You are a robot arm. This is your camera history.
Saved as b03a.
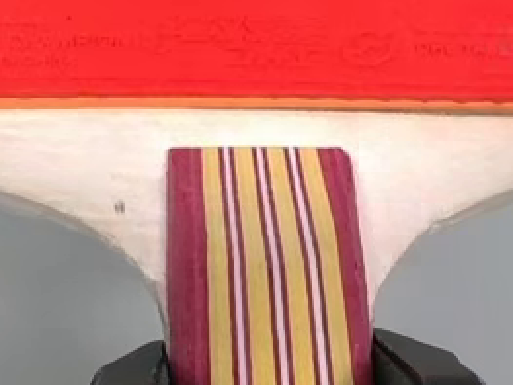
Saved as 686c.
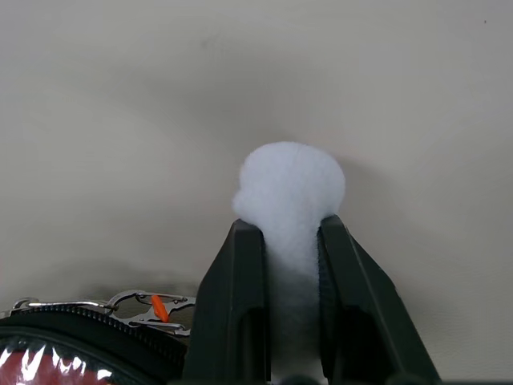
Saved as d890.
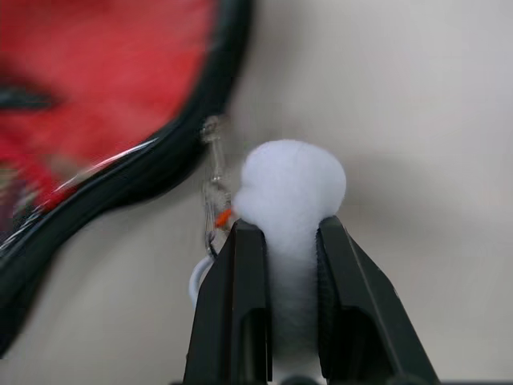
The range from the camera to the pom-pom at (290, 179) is 7.8 centimetres.
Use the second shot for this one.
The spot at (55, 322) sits 9.4 centimetres from the camera.
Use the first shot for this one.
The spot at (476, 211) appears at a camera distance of 11.7 centimetres.
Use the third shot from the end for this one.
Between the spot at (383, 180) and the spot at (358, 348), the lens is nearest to the spot at (358, 348).
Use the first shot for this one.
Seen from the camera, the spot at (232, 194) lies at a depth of 10.1 centimetres.
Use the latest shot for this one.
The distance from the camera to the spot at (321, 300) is 6.8 centimetres.
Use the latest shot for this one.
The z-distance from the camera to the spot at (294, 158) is 8.1 centimetres.
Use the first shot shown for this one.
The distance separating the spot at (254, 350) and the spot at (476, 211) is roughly 4.8 centimetres.
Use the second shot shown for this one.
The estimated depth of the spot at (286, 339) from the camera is 7.0 centimetres.
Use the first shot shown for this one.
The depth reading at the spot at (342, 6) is 12.1 centimetres.
